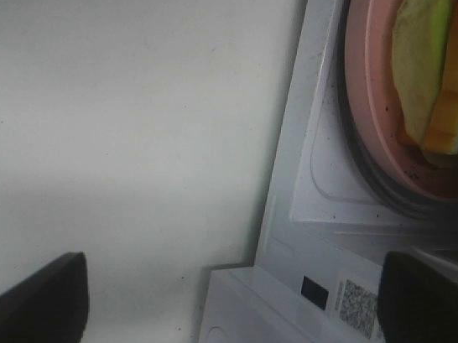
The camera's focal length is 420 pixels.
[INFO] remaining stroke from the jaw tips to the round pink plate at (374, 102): 146 millimeters
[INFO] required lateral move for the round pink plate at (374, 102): right
